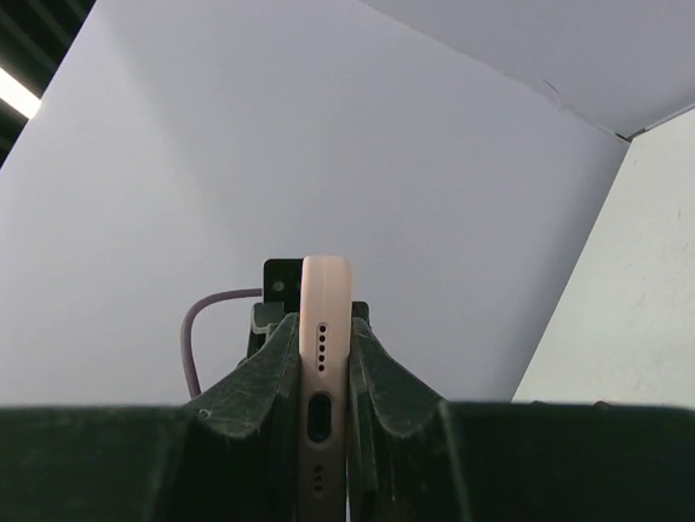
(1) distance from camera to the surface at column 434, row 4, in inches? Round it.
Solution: 31 inches
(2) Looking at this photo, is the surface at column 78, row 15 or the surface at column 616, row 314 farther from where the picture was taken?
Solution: the surface at column 78, row 15
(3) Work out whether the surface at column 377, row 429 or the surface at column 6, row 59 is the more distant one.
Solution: the surface at column 6, row 59
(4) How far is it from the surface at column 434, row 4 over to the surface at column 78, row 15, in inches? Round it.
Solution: 125 inches
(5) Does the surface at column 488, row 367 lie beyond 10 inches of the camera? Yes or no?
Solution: yes
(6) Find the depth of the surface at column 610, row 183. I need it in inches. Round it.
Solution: 34 inches
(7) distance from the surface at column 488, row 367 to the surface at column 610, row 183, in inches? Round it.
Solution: 16 inches
